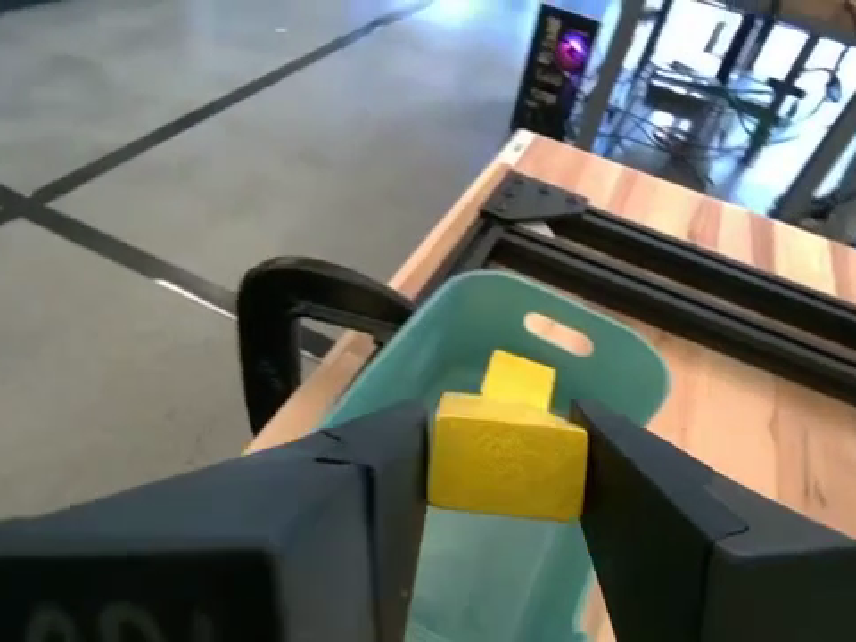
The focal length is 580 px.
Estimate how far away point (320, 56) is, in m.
2.616
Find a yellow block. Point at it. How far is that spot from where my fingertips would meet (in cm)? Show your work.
Where the fingertips would meet: at (500, 428), depth ≈ 11.0 cm
Yellow block: at (509, 459), depth ≈ 9.3 cm
Forward = object depth − fingertip depth = 9.3 − 11.0 = -1.7 cm
Right of the fingertips ≈ 0.0 cm
Down from the fingertips ≈ 0.2 cm
Total distance = √(forward² + right² + down²) = √((-1.7)² + 0.0² + 0.2²) = 1.7 cm
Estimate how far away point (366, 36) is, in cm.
285.0
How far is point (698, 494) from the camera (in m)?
0.067
